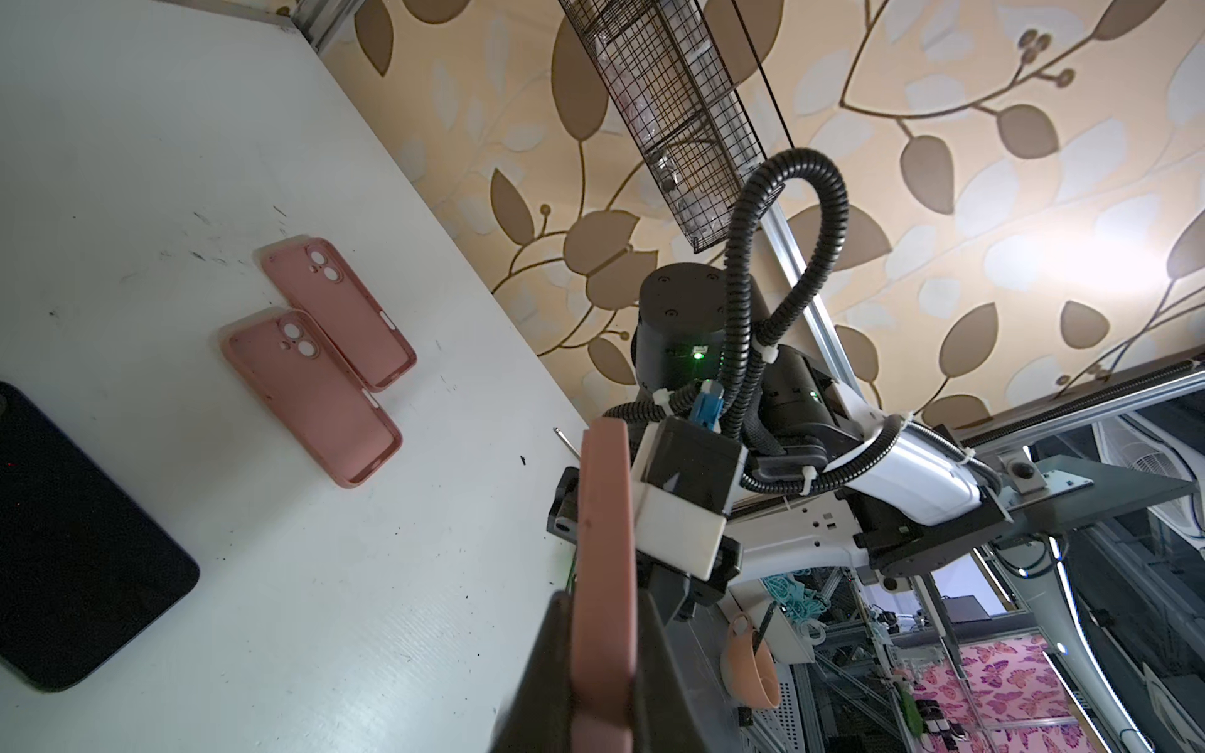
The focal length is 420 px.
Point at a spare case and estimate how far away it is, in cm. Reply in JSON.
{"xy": [312, 397], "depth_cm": 36.5}
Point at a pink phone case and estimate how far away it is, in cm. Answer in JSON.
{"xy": [603, 534], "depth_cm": 8.0}
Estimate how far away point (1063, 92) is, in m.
0.487
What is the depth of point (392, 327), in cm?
46.1
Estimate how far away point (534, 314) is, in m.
0.745
